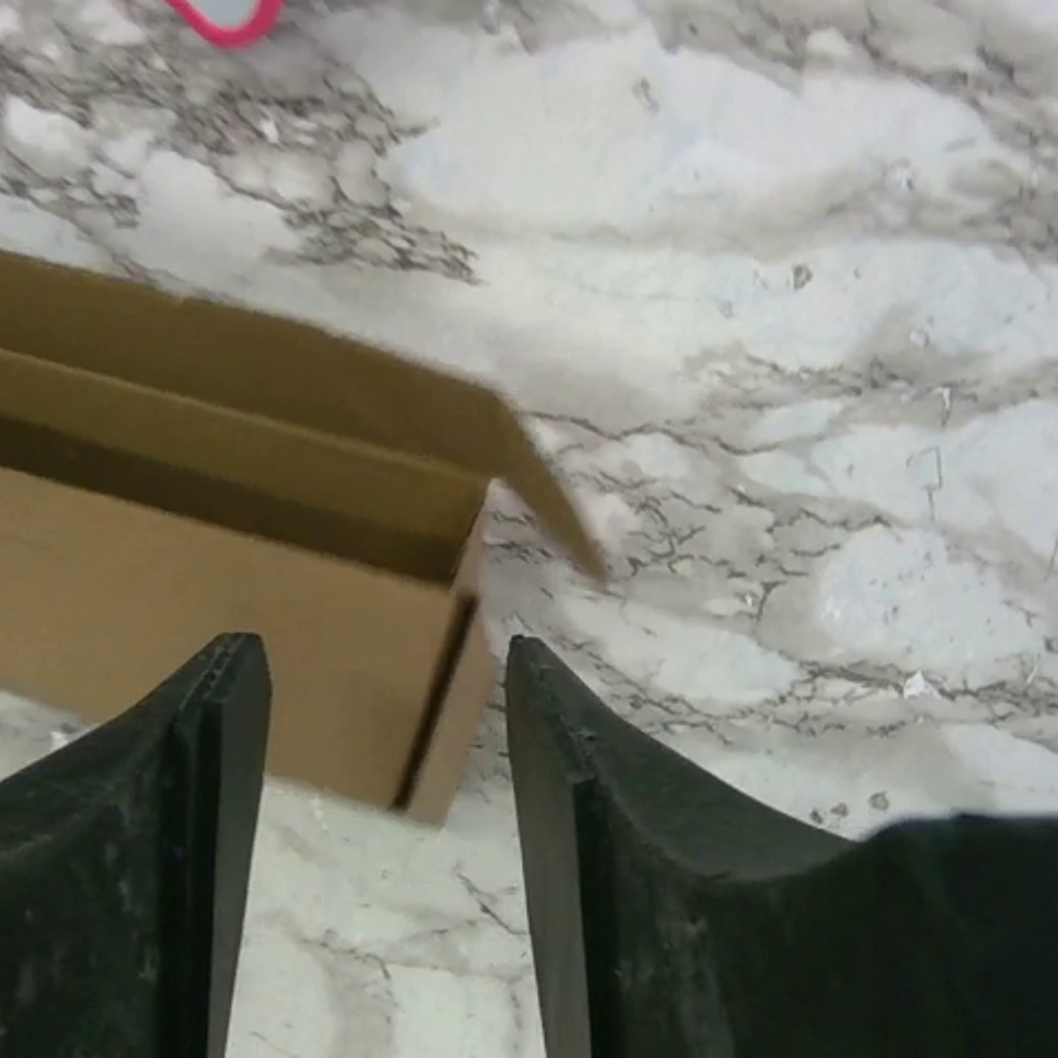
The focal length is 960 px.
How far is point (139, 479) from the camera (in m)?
0.255
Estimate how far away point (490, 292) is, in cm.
31.7
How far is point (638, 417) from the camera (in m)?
0.309
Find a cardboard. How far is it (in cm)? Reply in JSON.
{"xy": [135, 472], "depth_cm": 25.4}
